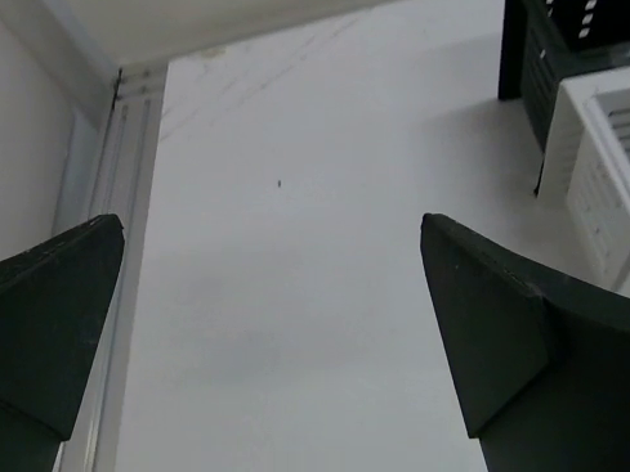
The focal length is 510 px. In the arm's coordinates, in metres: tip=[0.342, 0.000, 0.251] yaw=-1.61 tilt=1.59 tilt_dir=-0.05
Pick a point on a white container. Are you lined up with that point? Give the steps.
White container: pixel (620, 160)
Where the gripper would land if lowered straight down: (378, 423)
Error right in the image: about 0.145 m
Error up in the image: about 0.074 m
Image right, in the arm's axes = (cos(yaw), sin(yaw)) = (cos(-1.61), sin(-1.61)) = (-0.039, -0.999)
Image up, in the arm's axes = (-sin(yaw), cos(yaw)) = (0.999, -0.039)
Move = error right * image right + error up * image up = 0.145 * (-0.039, -0.999) + 0.074 * (0.999, -0.039) = (0.068, -0.148) m
New position = tip + move = (0.342, 0.000) + (0.068, -0.148) = (0.410, -0.148) m
Distance to move = sqrt(0.068^2 + (-0.148)^2) = 0.163 m
Lined up (within 0.02 m)? 0.163 >= 0.02, so no
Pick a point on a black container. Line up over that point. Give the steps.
Black container: pixel (594, 12)
Where the gripper would land if lowered straight down: (378, 423)
Error right in the image: about 0.194 m
Error up in the image: about 0.224 m
Image right, in the arm's axes = (cos(yaw), sin(yaw)) = (cos(-1.61), sin(-1.61)) = (-0.039, -0.999)
Image up, in the arm's axes = (-sin(yaw), cos(yaw)) = (0.999, -0.039)
Move = error right * image right + error up * image up = 0.194 * (-0.039, -0.999) + 0.224 * (0.999, -0.039) = (0.216, -0.203) m
New position = tip + move = (0.342, 0.000) + (0.216, -0.203) = (0.558, -0.203) m
Distance to move = sqrt(0.216^2 + (-0.203)^2) = 0.296 m
Lined up before the move (within 0.02 m)? 0.296 >= 0.02, so no
